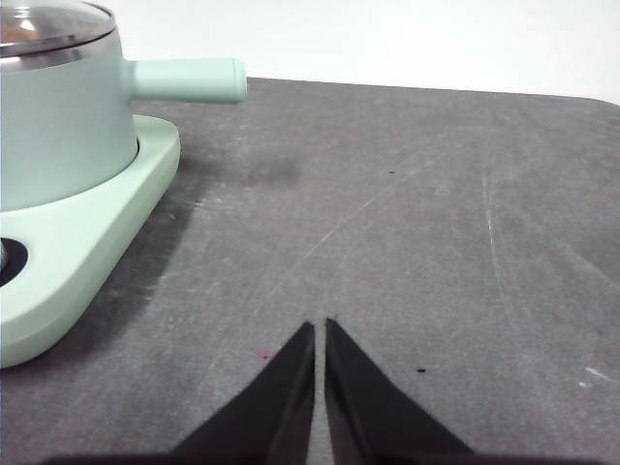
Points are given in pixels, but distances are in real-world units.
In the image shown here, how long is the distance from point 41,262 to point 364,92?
1.733ft

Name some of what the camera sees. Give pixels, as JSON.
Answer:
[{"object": "lid", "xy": [45, 30]}]

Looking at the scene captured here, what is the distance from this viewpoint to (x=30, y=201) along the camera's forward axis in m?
0.265

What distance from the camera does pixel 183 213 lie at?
14.50 inches

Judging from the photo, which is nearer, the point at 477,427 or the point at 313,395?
the point at 313,395

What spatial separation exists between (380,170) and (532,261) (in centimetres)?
17.3

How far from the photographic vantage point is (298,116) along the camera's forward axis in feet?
1.846

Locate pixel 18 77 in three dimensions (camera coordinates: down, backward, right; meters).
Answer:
(-0.081, -0.230, -0.157)

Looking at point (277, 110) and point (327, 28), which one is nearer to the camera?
point (277, 110)

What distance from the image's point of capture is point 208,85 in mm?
305

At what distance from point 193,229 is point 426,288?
18.7 cm

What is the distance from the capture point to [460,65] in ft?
2.199

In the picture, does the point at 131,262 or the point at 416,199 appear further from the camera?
the point at 416,199

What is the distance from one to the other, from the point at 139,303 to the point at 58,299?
0.225ft

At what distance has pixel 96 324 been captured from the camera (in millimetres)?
267

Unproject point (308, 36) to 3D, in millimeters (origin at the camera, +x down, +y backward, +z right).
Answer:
(-293, -658, -14)

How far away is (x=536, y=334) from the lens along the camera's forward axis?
0.917 ft

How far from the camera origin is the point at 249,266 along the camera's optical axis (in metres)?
0.318
